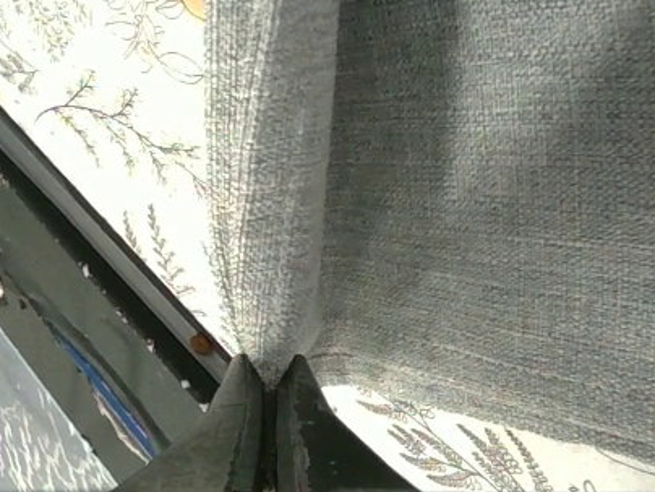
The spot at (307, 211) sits 6 inches from the camera.
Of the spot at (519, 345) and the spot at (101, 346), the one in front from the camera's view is the spot at (519, 345).
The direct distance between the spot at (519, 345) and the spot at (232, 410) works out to 3 inches.
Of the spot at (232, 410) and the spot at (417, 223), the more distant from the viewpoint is the spot at (417, 223).
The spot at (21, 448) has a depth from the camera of 19 inches.
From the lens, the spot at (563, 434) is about 6 inches away.
